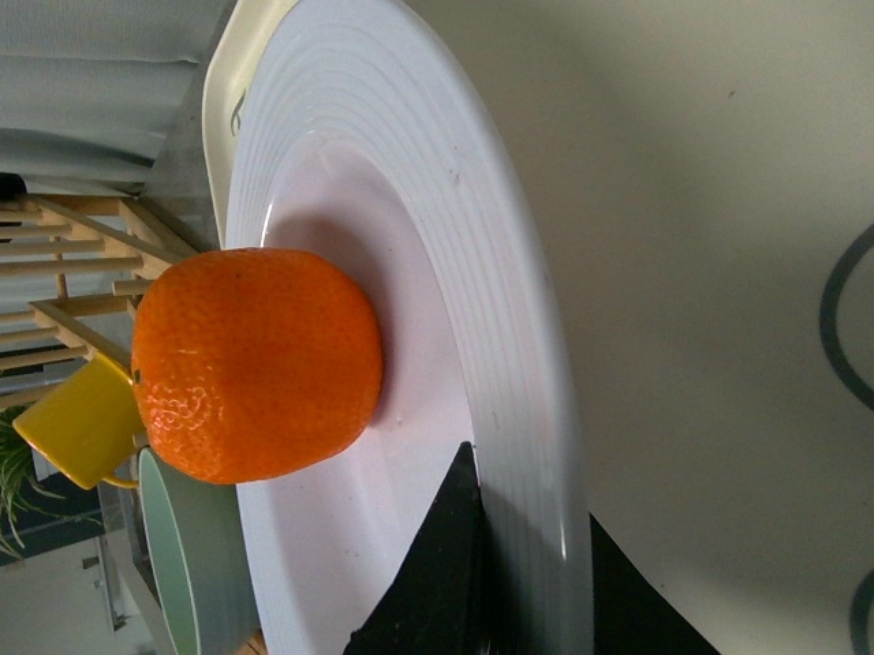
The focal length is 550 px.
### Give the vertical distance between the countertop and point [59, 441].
0.088 metres

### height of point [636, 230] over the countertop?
0.000 metres

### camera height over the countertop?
0.095 metres

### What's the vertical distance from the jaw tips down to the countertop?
0.031 metres

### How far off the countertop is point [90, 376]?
0.064 metres

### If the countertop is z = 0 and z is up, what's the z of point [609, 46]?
0.000 metres

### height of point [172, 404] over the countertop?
0.069 metres

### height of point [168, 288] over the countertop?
0.064 metres

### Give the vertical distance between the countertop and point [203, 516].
0.034 metres

